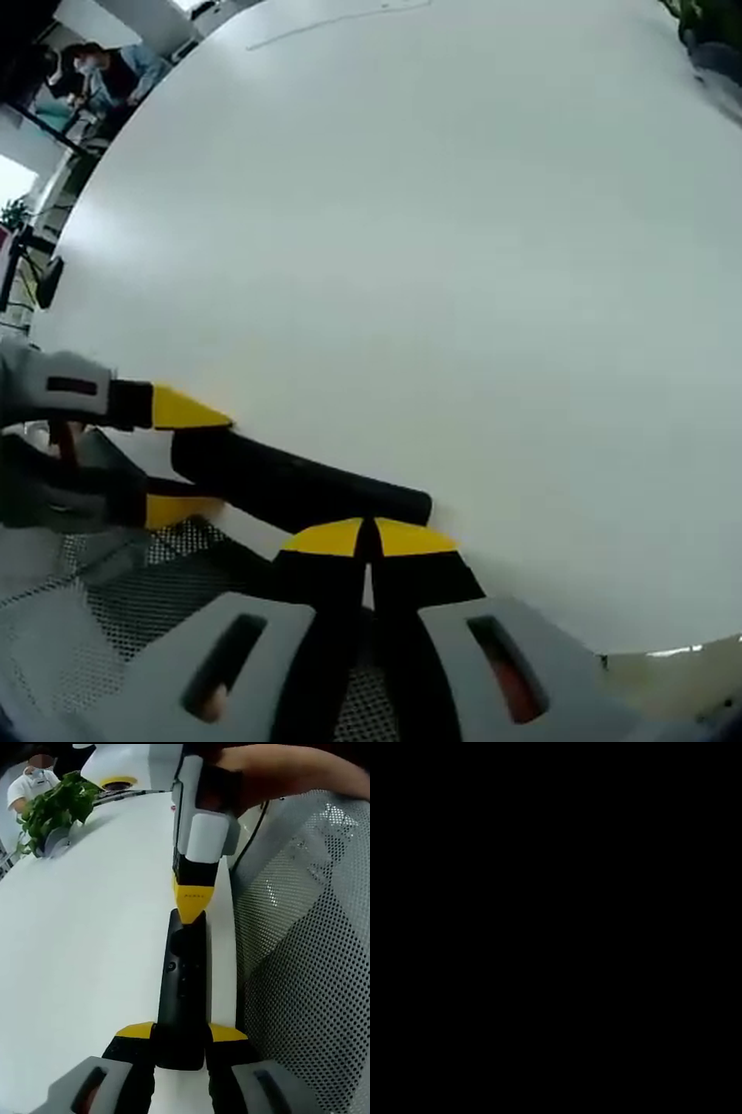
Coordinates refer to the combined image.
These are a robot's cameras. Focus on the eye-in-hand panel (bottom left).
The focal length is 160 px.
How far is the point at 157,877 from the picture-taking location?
9.19 inches

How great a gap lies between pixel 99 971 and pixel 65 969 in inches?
1.98

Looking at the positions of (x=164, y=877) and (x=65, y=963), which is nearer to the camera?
(x=65, y=963)

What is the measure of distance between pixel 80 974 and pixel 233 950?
167mm

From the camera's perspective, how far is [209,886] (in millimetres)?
112

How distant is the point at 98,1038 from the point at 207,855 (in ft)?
0.56

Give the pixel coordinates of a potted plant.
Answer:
(55, 809)

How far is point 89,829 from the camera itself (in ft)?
1.54

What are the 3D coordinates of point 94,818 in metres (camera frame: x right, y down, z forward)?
(-0.457, -0.582, 0.598)

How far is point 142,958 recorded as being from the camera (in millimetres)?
158

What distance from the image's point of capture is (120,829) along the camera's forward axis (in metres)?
0.39

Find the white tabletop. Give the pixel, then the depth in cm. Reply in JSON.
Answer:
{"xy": [74, 952], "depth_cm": 16.2}

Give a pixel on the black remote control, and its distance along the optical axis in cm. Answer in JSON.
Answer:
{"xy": [182, 991], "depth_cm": 12.3}

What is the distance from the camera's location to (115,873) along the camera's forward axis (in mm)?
248

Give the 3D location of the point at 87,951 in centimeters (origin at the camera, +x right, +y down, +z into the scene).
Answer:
(-11.2, 2.4, 16.2)

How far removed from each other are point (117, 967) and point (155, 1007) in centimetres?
5.7

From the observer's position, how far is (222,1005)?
129 millimetres

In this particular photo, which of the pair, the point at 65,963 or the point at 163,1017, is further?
the point at 65,963

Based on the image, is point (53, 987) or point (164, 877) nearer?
point (53, 987)

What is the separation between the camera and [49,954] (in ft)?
0.53
